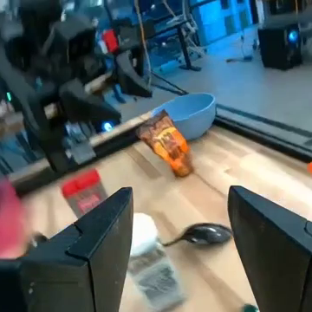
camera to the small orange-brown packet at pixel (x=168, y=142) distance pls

51.5cm.

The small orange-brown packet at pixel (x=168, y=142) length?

It measures roughly 11.9cm.

